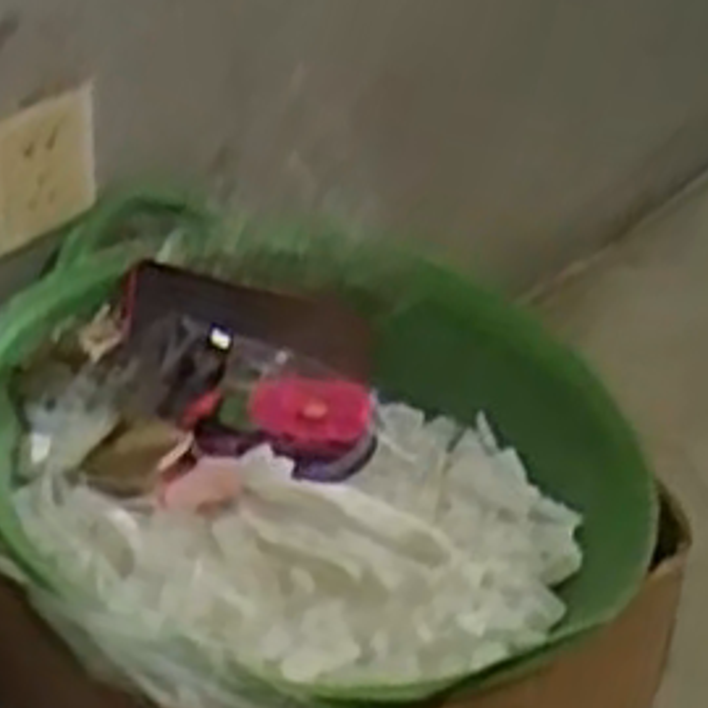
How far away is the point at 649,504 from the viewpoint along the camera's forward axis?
99.0 cm

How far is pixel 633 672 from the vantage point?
38.09 inches

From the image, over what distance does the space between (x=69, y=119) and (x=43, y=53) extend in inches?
1.53

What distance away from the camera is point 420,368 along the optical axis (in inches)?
43.16

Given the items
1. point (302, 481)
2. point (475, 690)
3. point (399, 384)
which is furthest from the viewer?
point (399, 384)

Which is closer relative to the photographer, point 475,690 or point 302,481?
point 475,690

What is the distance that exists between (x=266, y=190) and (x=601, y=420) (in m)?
0.25

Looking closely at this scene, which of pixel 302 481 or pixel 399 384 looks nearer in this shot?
pixel 302 481

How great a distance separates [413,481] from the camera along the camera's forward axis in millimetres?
1012

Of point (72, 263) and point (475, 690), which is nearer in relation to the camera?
point (475, 690)

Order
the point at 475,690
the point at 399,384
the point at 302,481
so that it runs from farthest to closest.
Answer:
1. the point at 399,384
2. the point at 302,481
3. the point at 475,690

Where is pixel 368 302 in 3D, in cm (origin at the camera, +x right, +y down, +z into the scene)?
(0.9, -3.2, 109.8)

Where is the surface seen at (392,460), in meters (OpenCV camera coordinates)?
(0.022, 0.063, 1.011)

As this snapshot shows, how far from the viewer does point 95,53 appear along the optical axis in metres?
0.96

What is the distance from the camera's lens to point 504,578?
97.0 centimetres

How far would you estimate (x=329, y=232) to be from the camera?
1.09 metres

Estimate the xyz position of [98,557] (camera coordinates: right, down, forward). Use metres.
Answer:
(-0.139, 0.110, 0.926)

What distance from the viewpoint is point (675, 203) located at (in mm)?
1664

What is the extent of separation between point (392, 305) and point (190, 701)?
1.290 feet

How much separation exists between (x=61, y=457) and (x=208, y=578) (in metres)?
0.14

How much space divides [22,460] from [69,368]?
0.06 metres

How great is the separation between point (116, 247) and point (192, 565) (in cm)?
26.4

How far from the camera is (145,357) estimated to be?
1.01 meters
